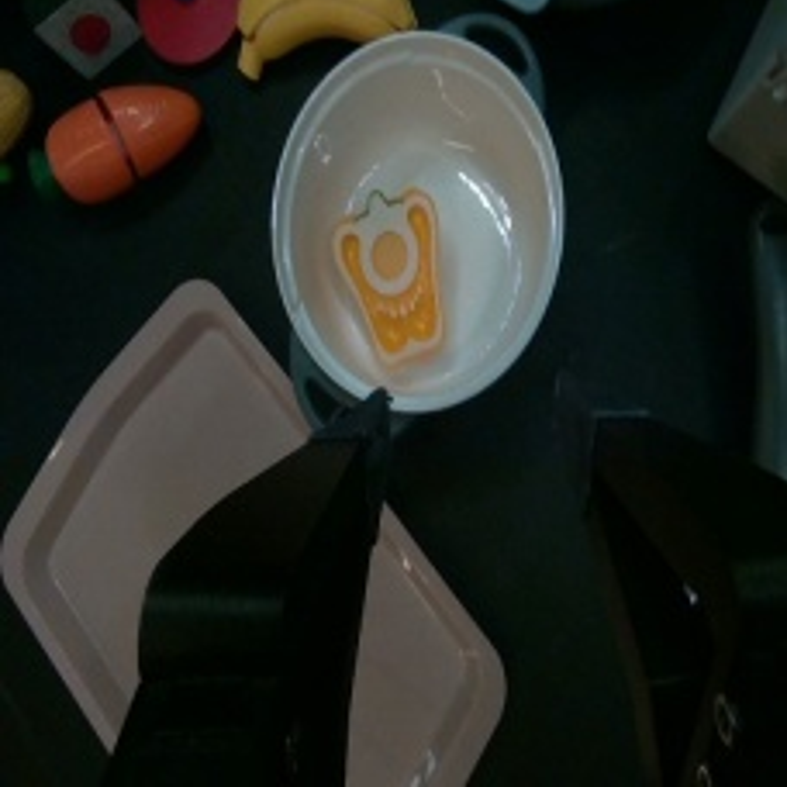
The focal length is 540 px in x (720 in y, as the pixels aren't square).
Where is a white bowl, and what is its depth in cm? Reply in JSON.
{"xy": [436, 112], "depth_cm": 23.5}
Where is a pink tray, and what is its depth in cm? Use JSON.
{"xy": [195, 409], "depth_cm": 25.5}
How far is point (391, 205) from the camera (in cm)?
23.0
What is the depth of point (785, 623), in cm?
6.9
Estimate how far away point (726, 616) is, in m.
0.075
